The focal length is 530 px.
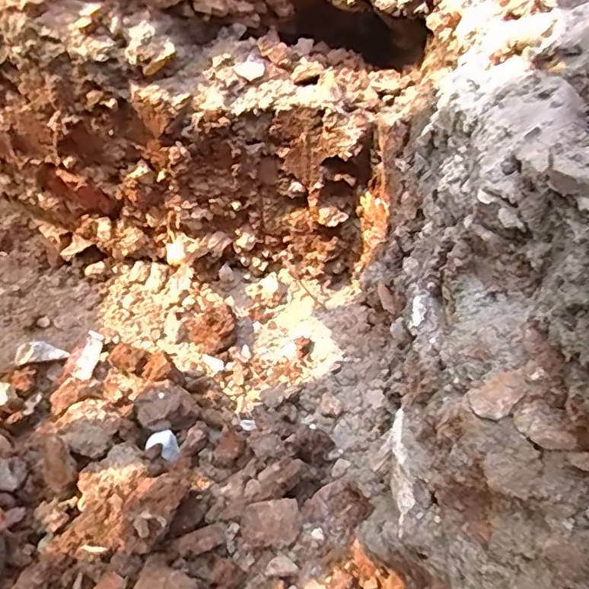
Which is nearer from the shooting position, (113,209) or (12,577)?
(12,577)

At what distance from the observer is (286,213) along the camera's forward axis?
0.77 metres

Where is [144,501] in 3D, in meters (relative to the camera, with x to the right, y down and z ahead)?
(-0.148, 0.205, 0.524)

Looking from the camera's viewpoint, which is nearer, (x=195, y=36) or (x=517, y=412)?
(x=517, y=412)

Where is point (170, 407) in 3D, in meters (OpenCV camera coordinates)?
(-0.148, 0.135, 0.634)

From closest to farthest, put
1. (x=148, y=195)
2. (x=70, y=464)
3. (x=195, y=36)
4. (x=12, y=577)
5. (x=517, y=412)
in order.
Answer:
(x=517, y=412) < (x=12, y=577) < (x=70, y=464) < (x=195, y=36) < (x=148, y=195)

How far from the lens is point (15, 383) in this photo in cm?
68.9

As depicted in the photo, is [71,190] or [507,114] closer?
[507,114]

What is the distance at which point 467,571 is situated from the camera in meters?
0.32

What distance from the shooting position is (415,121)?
22.82 inches

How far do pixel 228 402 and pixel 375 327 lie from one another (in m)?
0.23

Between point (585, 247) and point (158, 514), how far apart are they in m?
0.45

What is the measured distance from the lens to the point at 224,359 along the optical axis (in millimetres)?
745

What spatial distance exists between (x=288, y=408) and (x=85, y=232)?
41.4cm

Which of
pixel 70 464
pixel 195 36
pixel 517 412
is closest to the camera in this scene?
pixel 517 412

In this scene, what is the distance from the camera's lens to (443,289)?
16.31 inches

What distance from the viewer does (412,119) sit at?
0.58 metres

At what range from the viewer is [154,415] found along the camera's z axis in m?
0.64

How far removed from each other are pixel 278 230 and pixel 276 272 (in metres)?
0.07

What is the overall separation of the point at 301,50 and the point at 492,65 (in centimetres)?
36.2

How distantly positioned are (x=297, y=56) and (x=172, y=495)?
543 mm

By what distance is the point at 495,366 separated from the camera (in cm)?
31.2

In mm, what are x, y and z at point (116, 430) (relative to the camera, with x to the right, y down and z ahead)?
(-215, 164, 640)
